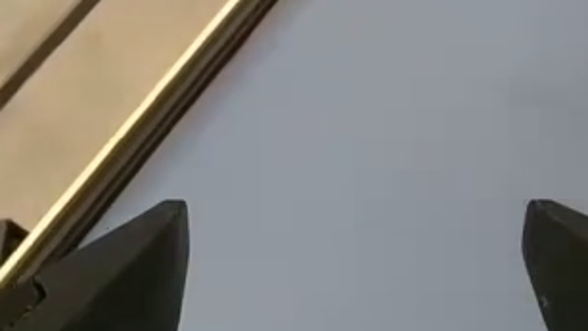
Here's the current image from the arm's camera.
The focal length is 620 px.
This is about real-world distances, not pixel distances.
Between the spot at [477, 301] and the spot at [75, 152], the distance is 1.420 m.
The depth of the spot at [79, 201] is 0.471 m.
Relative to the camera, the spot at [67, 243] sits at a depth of 0.464 m.
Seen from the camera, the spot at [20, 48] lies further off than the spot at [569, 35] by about 1.497 m.
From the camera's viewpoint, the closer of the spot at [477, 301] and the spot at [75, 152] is the spot at [477, 301].
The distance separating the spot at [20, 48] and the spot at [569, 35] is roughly 1.862 m.
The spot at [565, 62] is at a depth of 0.436 m.
